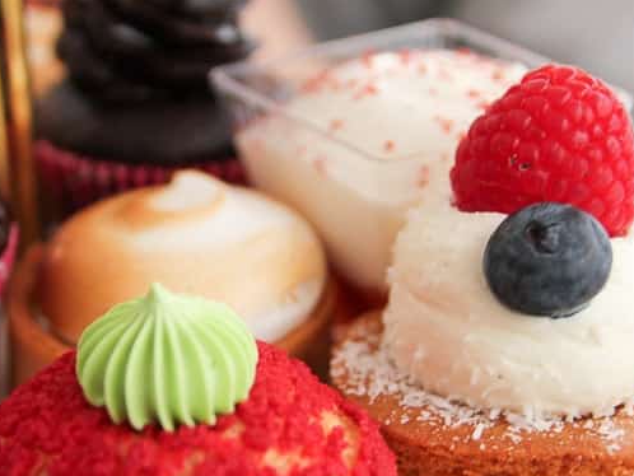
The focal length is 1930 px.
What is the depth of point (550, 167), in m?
0.23
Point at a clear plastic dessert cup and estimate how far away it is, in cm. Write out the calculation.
Pixel: (363, 139)
Edge pixels: (264, 191), (506, 42)
Size in pixels = sqrt((506 - 264)^2 + (191 - 42)^2) = 284 px
Physical size ≈ 3.9 cm
Depth = focal length * physical size / size in pixels = 1930 * 3.9 / 284 = 26.5 cm
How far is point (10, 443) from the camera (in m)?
0.22
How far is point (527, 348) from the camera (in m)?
0.23
